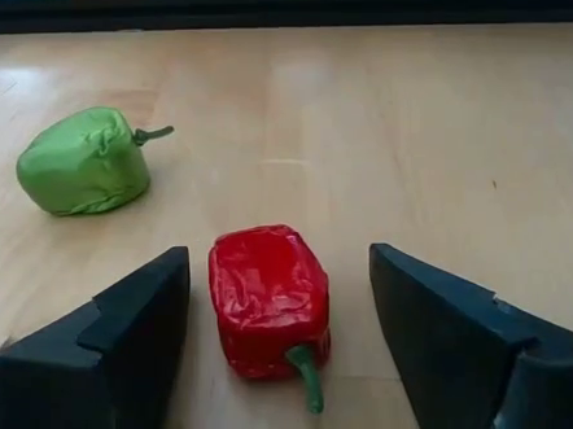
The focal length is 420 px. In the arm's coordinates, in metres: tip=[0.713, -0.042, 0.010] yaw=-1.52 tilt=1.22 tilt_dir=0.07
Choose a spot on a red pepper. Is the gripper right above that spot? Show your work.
Red pepper: pixel (268, 298)
Spot straight below the gripper: (279, 274)
Error right in the image ≈ -0.003 m
Error up in the image ≈ -0.019 m
Image right, in the arm's axes = (cos(yaw), sin(yaw)) = (cos(-1.52), sin(-1.52)) = (0.051, -0.999)
Image up, in the arm's axes = (-sin(yaw), cos(yaw)) = (0.999, 0.051)
Move = error right × image right + error up × image up = -0.003 × (0.051, -0.999) + (-0.019) × (0.999, 0.051) = (-0.019, 0.002) m
Target = tip + move = (0.713, -0.042) + (-0.019, 0.002) = (0.694, -0.040) m
Distance to move = √((-0.019)² + 0.002²) = 0.019 m
Lined up (within 0.02 m)? 0.019 < 0.02, so yes
